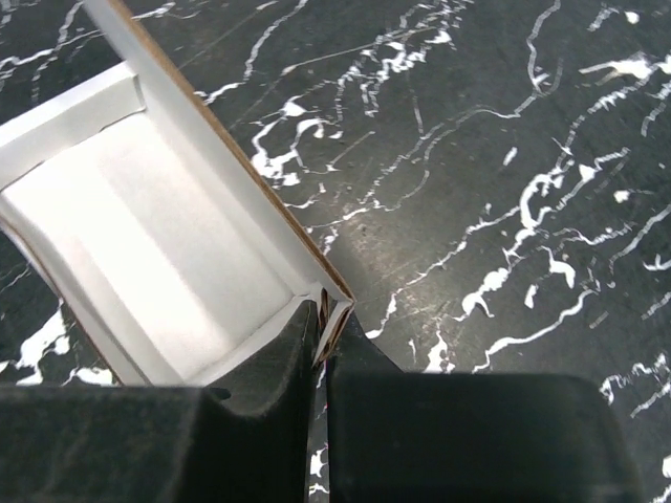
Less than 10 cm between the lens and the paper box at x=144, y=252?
No.
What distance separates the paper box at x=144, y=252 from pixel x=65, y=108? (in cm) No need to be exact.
7 cm.
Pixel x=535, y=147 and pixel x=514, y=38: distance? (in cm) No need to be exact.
6 cm.
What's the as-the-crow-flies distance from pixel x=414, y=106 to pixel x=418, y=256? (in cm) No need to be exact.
7 cm.
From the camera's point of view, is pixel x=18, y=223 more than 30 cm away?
No.
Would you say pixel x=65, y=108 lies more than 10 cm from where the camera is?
Yes.
